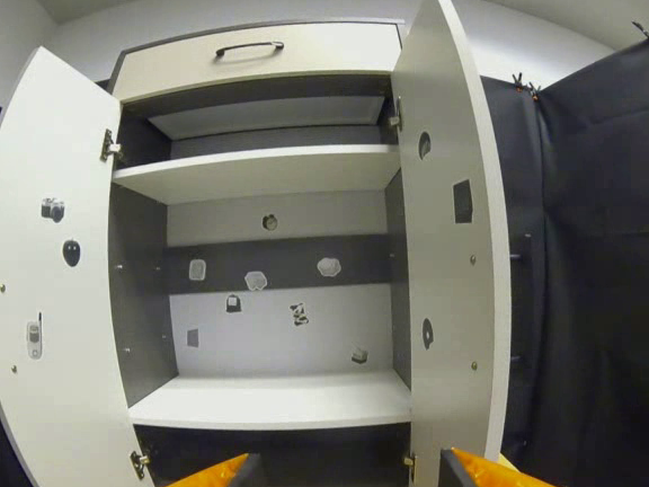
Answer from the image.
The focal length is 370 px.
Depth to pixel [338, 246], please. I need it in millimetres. About 796 mm from the camera.
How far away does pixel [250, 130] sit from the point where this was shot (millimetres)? I'd say 822 mm.
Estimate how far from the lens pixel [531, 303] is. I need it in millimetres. Around 1021 mm.
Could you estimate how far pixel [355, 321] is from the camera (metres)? 0.778 m or so.
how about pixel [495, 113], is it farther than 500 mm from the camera Yes
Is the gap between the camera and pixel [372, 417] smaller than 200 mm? No
